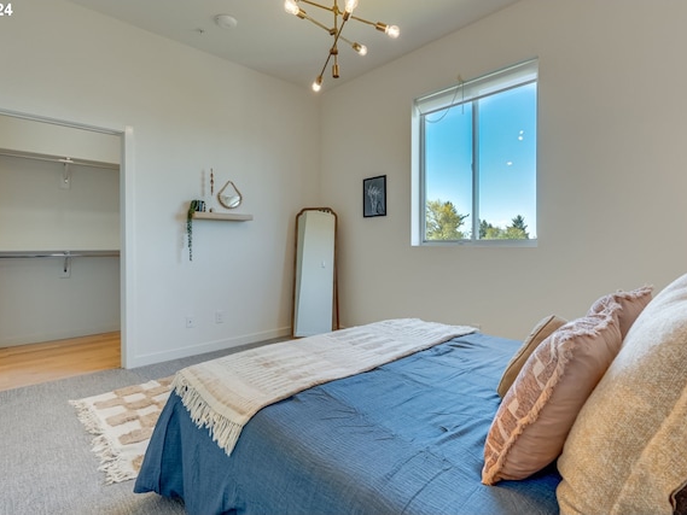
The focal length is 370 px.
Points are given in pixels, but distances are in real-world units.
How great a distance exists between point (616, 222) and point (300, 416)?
2442mm

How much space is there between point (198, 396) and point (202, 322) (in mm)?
2497

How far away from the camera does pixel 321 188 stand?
4.61 metres

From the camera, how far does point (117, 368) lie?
3184 mm

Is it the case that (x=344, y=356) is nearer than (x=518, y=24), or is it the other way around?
(x=344, y=356)

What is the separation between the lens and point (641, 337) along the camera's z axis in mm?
757

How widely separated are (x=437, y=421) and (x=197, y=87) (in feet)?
12.1

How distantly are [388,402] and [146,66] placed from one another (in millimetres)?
3534

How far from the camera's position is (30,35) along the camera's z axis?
2.72 metres

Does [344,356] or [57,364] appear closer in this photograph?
[344,356]

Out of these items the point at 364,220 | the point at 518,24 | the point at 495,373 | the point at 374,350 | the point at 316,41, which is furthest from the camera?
the point at 364,220

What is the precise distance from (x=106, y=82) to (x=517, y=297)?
377 cm

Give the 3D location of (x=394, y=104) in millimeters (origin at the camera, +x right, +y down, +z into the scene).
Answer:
(517, -1558, 3734)

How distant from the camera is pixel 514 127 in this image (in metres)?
2.98

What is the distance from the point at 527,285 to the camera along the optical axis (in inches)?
111

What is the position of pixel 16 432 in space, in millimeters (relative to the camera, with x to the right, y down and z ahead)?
(-1880, 1007, 2115)

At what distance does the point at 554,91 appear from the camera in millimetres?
2675

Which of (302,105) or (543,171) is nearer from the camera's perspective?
(543,171)

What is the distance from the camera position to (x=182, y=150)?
11.5ft

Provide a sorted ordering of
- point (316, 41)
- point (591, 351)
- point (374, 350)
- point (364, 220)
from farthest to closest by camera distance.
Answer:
point (364, 220) > point (316, 41) > point (374, 350) > point (591, 351)

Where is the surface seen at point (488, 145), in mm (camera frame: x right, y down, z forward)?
(1243, -962, 3146)

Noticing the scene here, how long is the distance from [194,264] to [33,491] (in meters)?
2.21

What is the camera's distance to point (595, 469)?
677mm
